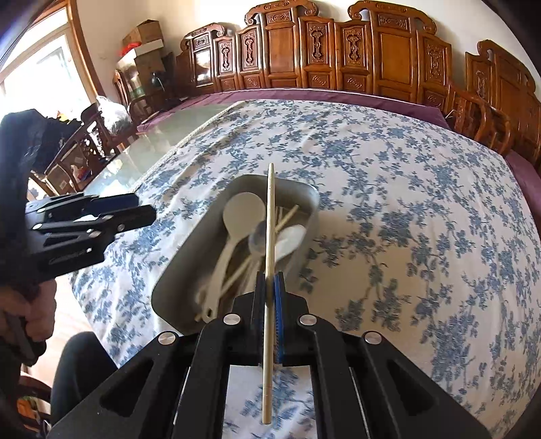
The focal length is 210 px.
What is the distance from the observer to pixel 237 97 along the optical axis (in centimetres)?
114.2

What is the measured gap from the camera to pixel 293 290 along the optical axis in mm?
224

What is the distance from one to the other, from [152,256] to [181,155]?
12.01 inches

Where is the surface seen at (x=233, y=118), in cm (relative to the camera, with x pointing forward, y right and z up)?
(57.0, -11.1, 33.5)

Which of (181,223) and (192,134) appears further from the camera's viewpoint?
(192,134)

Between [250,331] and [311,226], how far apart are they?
0.156m

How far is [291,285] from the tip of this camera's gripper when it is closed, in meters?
0.104

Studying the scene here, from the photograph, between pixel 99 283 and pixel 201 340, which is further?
pixel 99 283

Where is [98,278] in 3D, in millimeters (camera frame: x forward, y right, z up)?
(278, -312, -92)

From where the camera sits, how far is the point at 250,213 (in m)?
0.270

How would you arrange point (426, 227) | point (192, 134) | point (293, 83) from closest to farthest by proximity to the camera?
point (426, 227)
point (192, 134)
point (293, 83)

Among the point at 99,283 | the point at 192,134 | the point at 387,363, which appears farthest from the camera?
the point at 192,134

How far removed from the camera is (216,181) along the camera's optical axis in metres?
0.375

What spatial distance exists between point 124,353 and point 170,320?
0.363 ft

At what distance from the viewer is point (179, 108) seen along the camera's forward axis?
4.223 ft

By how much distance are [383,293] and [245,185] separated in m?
0.225

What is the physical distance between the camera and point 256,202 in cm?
27.5

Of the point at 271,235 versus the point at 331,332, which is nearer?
the point at 331,332

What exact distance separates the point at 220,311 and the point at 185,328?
0.050 metres

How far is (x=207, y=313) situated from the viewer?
0.655 ft

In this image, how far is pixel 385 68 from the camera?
765 millimetres

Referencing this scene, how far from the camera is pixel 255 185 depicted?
286mm

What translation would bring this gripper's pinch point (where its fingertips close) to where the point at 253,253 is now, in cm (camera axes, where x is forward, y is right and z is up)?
(11.3, -2.0, 0.7)

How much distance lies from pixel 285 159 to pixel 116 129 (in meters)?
1.764

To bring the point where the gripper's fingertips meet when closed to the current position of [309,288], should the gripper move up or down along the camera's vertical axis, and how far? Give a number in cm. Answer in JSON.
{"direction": "down", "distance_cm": 3.1}

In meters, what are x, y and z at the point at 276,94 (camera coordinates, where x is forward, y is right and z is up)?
(1.030, 0.041, 0.776)

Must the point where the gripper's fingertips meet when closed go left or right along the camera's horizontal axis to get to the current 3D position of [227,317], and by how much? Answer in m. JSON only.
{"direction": "left", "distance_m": 0.018}
